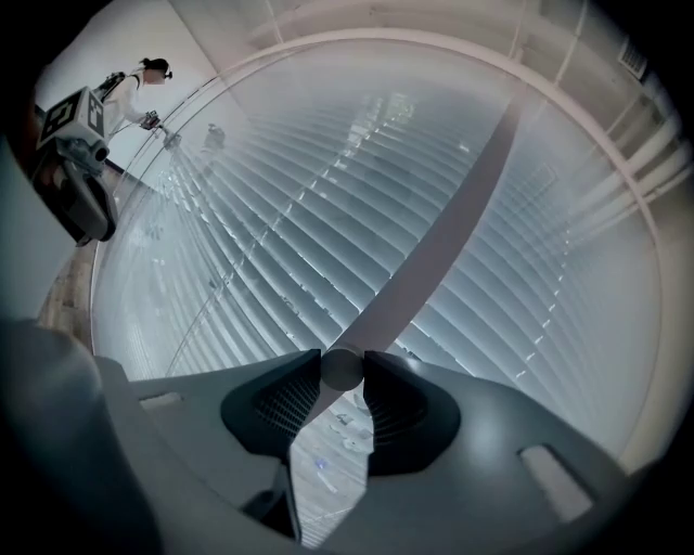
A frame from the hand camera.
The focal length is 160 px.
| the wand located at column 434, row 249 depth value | 0.13 meters. |
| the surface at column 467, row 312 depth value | 0.13 meters. |
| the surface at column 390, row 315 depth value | 0.12 meters. |
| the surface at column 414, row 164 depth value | 0.18 meters. |
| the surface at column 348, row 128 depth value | 0.22 meters. |
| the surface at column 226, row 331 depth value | 0.17 meters. |
